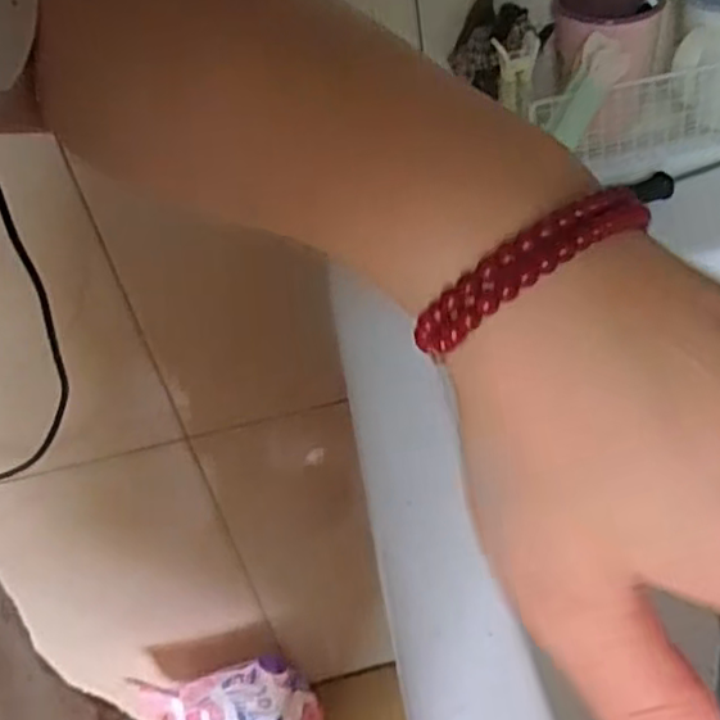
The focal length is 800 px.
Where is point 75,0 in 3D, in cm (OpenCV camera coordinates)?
(-9.1, -11.5, 25.0)

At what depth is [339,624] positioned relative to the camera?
1.20 metres

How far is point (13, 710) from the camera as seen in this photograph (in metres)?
0.23

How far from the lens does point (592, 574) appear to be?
0.15 metres

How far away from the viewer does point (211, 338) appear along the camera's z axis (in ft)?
2.61

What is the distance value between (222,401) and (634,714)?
2.350 ft

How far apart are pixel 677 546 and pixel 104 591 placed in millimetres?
987

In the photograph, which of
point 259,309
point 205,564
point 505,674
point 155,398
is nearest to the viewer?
point 505,674

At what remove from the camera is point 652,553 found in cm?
15.1

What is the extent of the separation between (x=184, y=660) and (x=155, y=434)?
1.307 ft

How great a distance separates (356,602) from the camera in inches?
47.01

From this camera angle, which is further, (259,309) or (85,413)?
(85,413)

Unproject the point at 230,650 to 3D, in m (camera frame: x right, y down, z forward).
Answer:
(-0.168, 0.377, 1.151)

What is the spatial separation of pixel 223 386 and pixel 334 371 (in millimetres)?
115

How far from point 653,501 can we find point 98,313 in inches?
27.71

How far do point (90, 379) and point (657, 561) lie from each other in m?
0.75

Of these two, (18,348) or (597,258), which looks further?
(18,348)

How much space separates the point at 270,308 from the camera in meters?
0.76

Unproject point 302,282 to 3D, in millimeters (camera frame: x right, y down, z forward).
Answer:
(-52, -73, 733)

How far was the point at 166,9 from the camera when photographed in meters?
0.24

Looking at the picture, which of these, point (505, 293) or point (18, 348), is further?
point (18, 348)

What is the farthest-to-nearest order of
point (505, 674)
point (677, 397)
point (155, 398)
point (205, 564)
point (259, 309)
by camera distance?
1. point (205, 564)
2. point (155, 398)
3. point (259, 309)
4. point (505, 674)
5. point (677, 397)

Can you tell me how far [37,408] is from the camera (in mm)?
821
